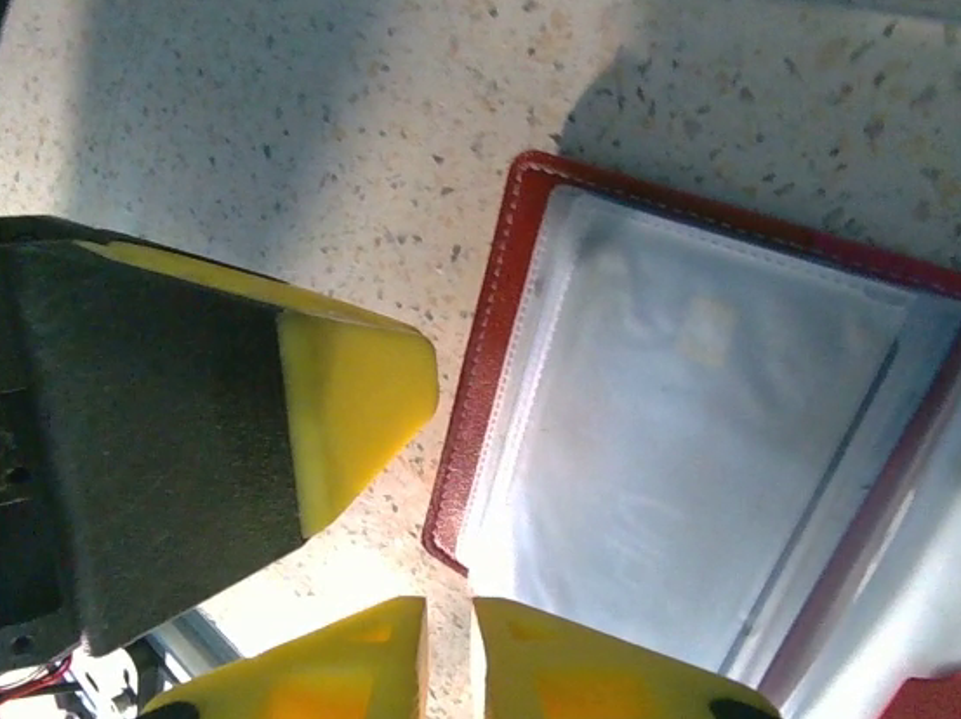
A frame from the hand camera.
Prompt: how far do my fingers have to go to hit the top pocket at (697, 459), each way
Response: Right 45 mm; up 6 mm; forward 34 mm.

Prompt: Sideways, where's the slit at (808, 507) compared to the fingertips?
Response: Right 60 mm.

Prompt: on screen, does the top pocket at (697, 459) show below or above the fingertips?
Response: Above.

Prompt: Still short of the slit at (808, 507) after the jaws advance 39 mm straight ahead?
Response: No.

